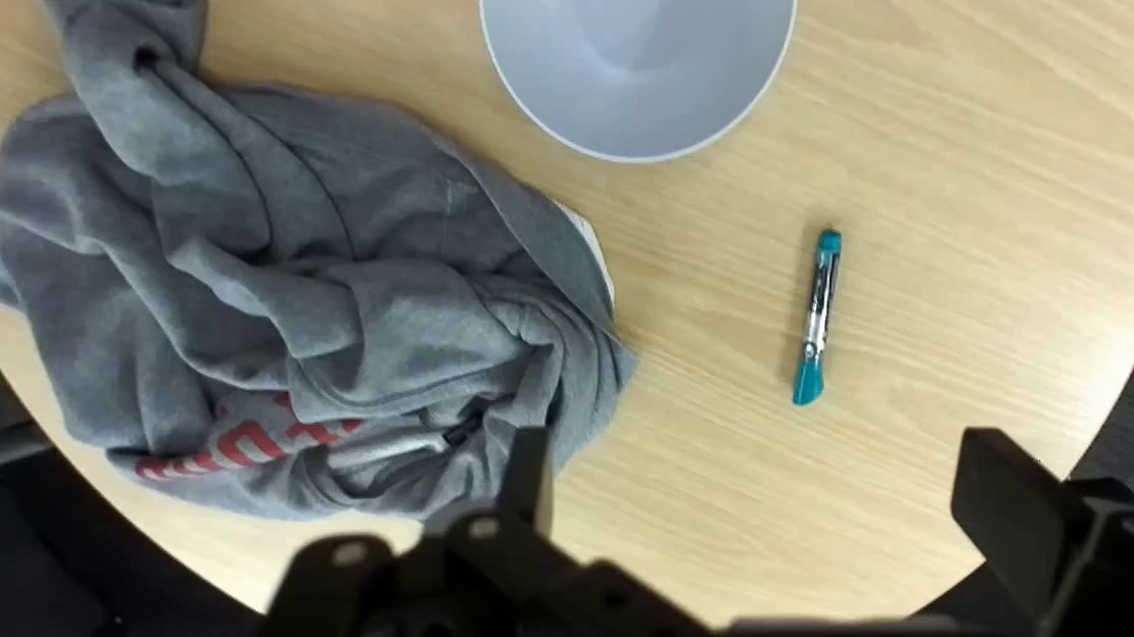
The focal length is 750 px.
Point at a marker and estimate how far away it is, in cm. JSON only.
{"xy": [830, 243], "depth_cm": 50.6}
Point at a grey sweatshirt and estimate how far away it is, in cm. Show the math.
Location: (312, 299)
Edge pixels: (1, 149), (567, 458)
Size in the image = sqrt((567 - 1)^2 + (458 - 149)^2) = 645 px
Physical size ≈ 42.0 cm
Depth = focal length * physical size / size in the image = 750 * 42.0 / 645 = 48.8 cm
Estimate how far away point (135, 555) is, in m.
1.16
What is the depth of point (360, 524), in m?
0.65
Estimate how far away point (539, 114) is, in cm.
43.0
